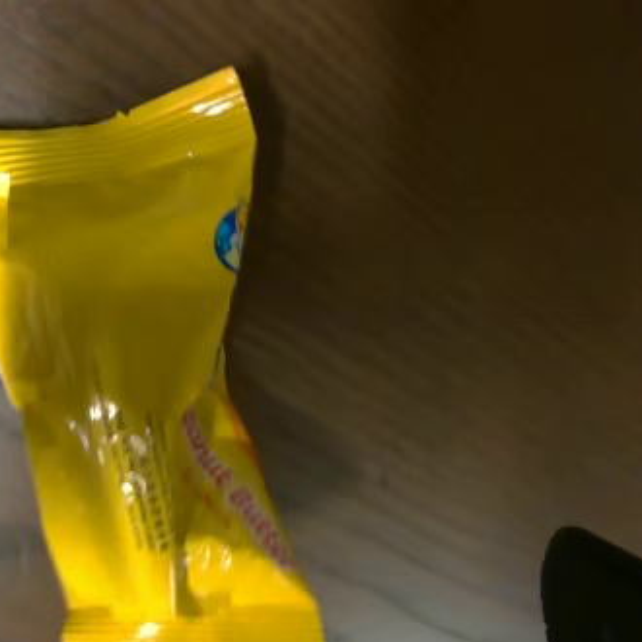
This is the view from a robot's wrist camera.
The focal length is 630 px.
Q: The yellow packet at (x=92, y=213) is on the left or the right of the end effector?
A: From what I can see, left.
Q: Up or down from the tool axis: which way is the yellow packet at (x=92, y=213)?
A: Shift up.
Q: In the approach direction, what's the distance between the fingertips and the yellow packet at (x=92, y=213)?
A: About 1.7 in, forward only.
